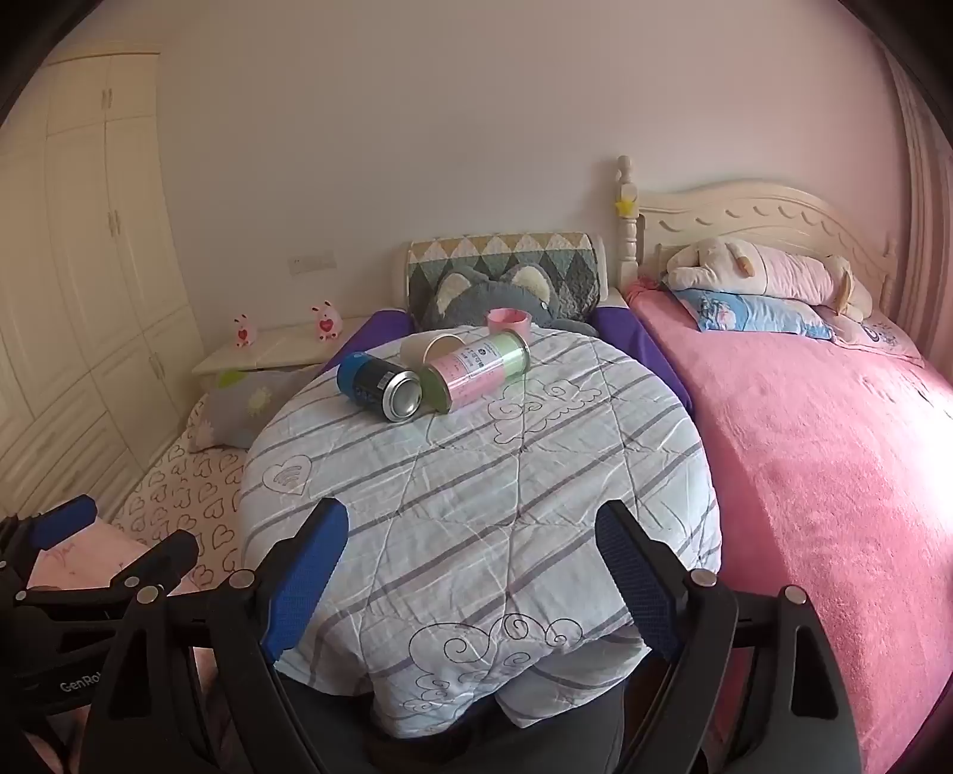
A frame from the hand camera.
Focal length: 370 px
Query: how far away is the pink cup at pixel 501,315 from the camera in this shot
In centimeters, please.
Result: Approximately 55.3 cm.
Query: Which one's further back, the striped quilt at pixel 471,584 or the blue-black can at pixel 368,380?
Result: The blue-black can, I'd say.
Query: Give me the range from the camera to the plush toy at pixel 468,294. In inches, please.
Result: Roughly 44.1 in.
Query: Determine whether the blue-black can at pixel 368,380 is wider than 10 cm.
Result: no
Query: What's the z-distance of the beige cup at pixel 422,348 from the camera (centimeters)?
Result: About 48.5 cm.
